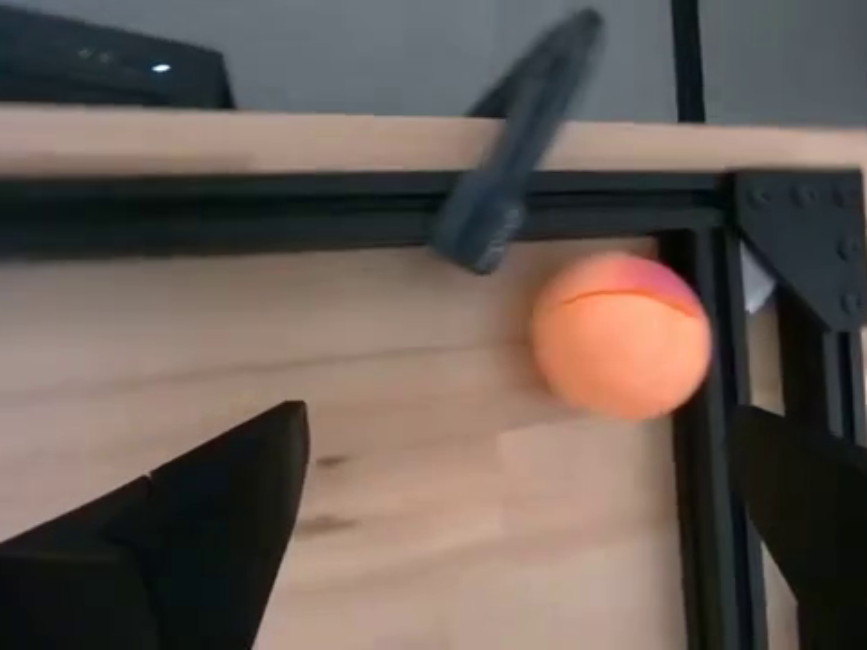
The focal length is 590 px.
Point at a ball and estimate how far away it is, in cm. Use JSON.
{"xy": [624, 343], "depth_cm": 16.5}
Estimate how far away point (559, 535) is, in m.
0.208
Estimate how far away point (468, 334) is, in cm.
19.8
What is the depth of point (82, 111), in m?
0.161
